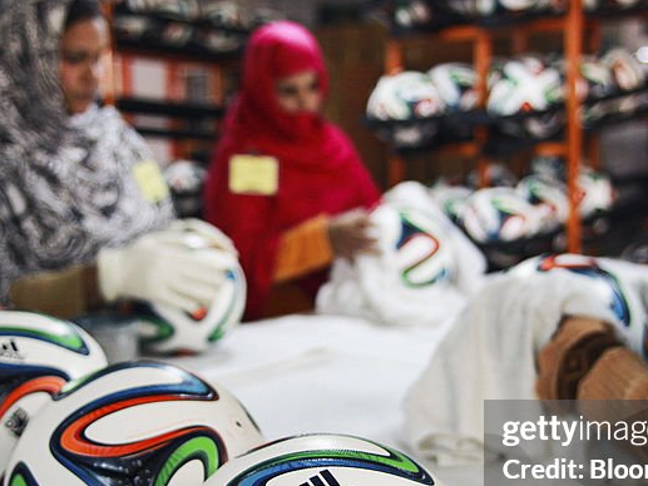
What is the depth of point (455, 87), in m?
4.53
